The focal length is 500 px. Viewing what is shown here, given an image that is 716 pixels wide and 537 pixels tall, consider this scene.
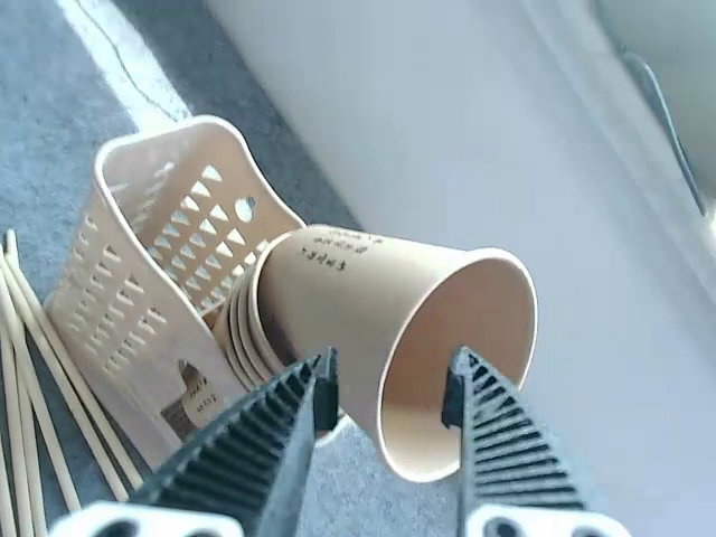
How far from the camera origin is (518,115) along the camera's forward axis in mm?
393

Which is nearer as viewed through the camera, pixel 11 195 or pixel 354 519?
pixel 11 195

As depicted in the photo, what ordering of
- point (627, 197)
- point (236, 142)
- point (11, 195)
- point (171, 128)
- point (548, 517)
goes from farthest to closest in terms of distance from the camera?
1. point (627, 197)
2. point (11, 195)
3. point (236, 142)
4. point (171, 128)
5. point (548, 517)

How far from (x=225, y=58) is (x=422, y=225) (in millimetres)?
252

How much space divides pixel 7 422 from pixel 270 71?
0.374m

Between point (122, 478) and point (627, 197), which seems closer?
point (122, 478)

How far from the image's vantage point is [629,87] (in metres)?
0.333

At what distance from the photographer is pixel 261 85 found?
0.512 metres

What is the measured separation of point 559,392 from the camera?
0.474 meters

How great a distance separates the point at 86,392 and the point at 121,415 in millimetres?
25

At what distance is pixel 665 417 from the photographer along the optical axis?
0.429m

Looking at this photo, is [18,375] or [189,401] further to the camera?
[18,375]

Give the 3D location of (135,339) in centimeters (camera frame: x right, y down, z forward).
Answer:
(-11.1, 3.3, 24.0)

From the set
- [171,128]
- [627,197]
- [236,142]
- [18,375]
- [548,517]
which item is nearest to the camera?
[548,517]

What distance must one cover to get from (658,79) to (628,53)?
0.085ft

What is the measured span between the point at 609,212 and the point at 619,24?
0.430 feet

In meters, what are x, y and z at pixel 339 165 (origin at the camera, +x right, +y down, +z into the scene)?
(-0.031, -0.104, 0.502)

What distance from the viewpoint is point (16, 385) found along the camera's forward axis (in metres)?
0.281

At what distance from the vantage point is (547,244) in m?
0.422

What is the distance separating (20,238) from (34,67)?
139mm

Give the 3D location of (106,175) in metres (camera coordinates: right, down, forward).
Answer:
(-0.112, -0.040, 0.215)

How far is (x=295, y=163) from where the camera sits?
498 mm

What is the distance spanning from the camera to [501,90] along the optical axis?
39.2 cm
